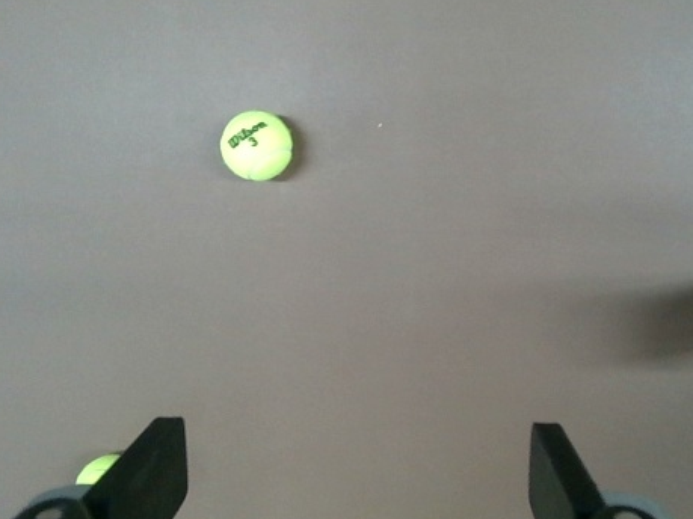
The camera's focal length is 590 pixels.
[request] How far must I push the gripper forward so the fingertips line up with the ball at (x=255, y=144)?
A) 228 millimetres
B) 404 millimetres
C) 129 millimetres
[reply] B
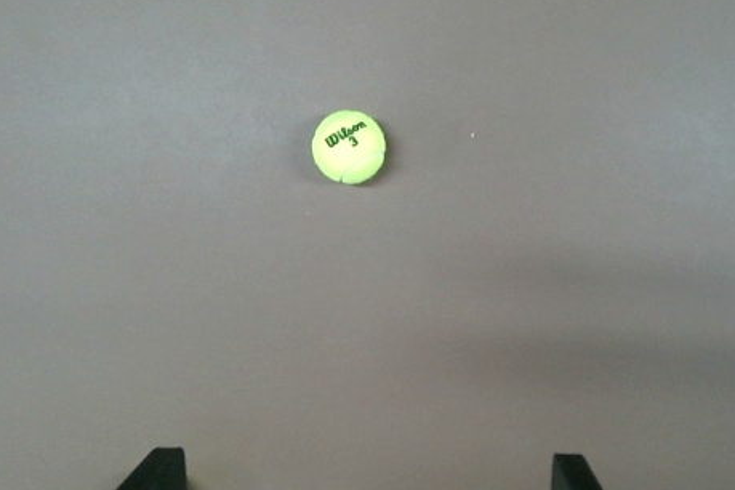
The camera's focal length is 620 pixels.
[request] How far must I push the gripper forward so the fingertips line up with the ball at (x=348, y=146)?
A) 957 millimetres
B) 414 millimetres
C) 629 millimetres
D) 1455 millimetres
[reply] B
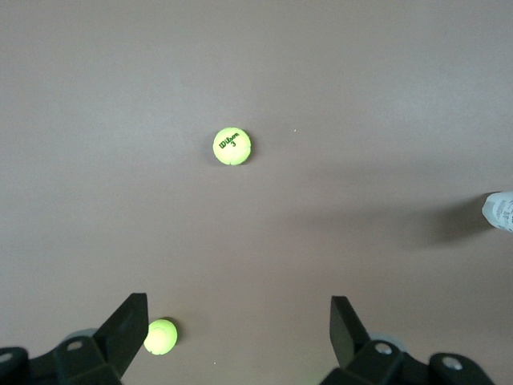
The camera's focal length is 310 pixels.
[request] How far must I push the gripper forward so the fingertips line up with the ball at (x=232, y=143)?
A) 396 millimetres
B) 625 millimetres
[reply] A
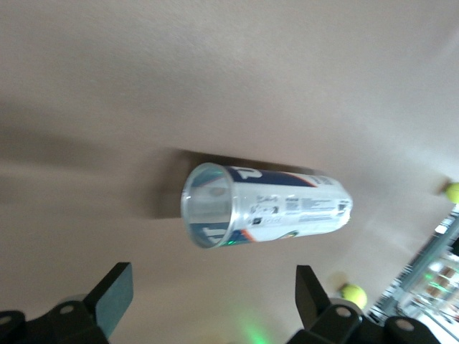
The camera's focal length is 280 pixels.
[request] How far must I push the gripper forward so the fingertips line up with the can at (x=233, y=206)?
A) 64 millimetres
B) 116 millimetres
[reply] A
